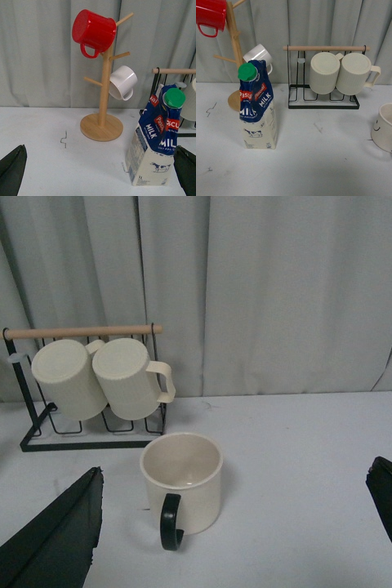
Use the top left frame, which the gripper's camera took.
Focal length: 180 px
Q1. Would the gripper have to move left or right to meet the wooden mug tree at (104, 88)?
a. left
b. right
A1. b

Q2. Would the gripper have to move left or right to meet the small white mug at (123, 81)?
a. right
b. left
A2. a

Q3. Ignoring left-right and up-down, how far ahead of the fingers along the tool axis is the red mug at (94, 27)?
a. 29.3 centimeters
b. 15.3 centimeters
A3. a

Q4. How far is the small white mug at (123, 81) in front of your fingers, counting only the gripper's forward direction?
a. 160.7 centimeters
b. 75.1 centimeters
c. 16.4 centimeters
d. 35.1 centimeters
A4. d

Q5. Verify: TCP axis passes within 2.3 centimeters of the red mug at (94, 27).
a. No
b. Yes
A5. a

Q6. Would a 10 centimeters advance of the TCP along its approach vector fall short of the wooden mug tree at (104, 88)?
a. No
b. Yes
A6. b

